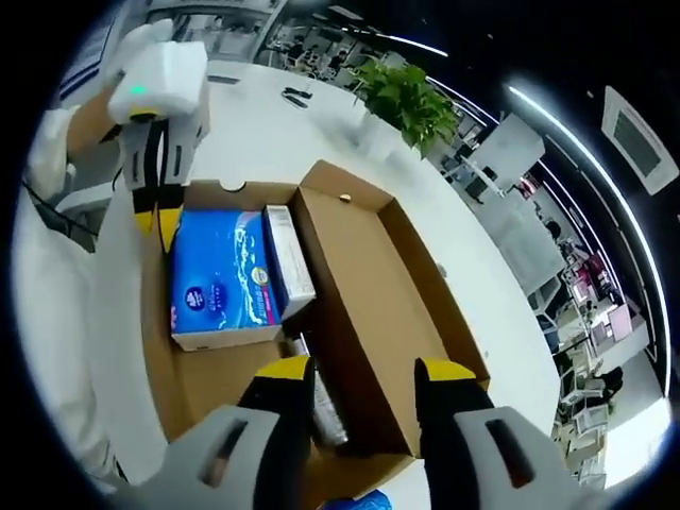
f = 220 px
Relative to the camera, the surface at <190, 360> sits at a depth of 14.9 cm.
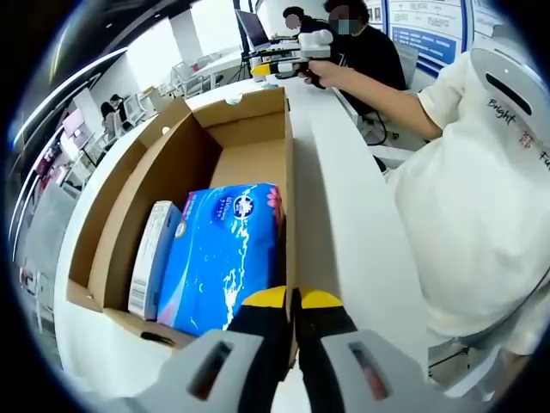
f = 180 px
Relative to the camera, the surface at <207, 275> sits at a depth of 11.3 cm.
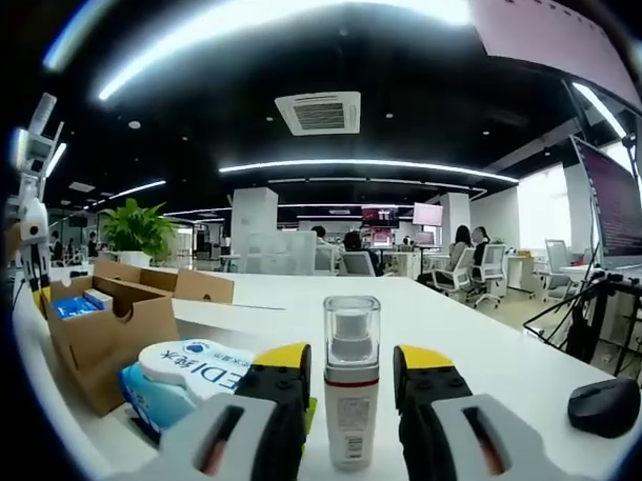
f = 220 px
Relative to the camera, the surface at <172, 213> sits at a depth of 475.9 cm.
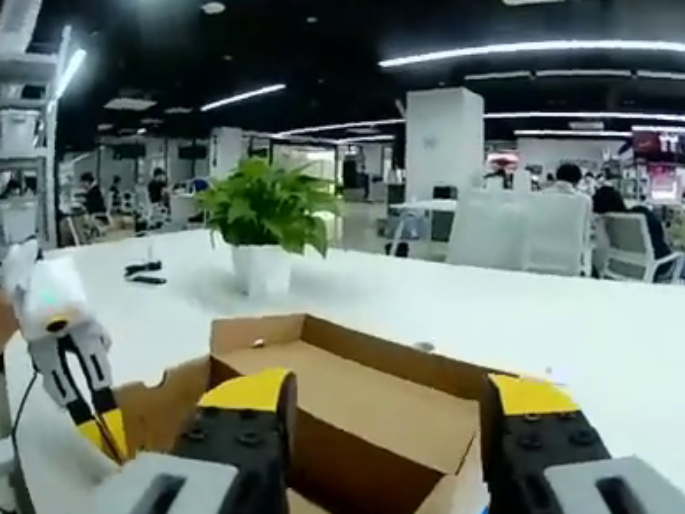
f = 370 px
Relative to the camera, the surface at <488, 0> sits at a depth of 235.6 cm.
